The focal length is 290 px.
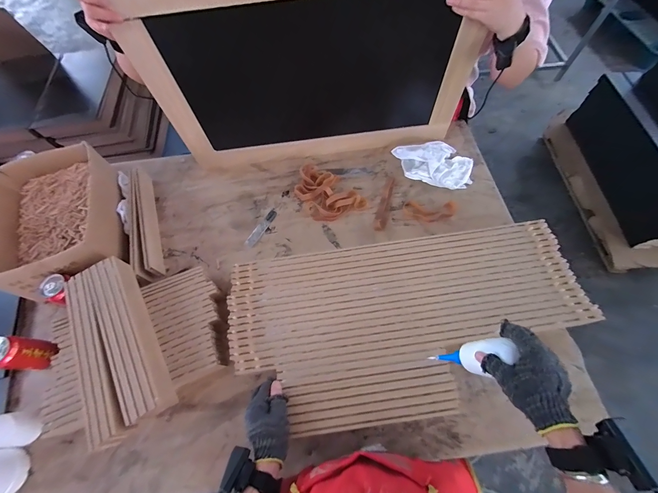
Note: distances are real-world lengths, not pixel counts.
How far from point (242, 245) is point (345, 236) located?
0.283 m

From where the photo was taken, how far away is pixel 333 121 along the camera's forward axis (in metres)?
0.926

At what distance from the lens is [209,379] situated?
0.647 m

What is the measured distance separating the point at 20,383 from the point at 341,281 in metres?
0.782

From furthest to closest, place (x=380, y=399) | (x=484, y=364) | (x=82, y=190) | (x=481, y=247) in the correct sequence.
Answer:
(x=82, y=190) > (x=481, y=247) > (x=380, y=399) > (x=484, y=364)

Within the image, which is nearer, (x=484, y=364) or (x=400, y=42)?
(x=484, y=364)

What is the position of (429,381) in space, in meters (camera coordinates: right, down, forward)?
(0.198, 0.265, 0.562)

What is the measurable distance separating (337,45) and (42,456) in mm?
1190

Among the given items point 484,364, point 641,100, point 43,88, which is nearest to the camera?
point 484,364

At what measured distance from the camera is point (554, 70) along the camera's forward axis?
207.3 centimetres

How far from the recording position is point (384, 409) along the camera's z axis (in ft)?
1.788

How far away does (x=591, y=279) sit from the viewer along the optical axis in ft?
4.926

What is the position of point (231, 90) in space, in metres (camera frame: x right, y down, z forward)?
(-0.251, -0.402, 0.734)

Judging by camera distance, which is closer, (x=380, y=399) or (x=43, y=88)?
(x=380, y=399)

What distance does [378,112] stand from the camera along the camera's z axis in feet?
3.128

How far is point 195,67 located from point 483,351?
0.830 m

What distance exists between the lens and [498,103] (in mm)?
2201

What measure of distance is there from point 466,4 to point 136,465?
114.5cm

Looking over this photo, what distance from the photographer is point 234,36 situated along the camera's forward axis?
2.102 ft

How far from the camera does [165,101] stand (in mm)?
695

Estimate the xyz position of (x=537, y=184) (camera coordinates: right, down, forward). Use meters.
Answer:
(1.438, -0.426, 1.970)

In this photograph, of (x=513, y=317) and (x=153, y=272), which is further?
(x=153, y=272)

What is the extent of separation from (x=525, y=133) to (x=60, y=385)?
2588mm
